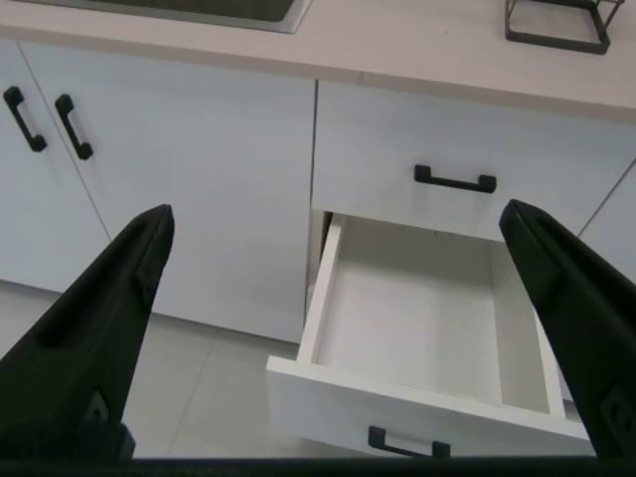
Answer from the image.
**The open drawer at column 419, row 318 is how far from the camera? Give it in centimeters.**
around 74.9 cm

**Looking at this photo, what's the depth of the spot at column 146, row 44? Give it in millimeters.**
around 504 mm

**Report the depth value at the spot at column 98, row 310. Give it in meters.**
around 0.088 m

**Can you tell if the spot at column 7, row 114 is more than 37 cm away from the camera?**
yes

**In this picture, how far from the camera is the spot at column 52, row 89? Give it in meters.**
around 0.601 m

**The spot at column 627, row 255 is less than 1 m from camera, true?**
yes

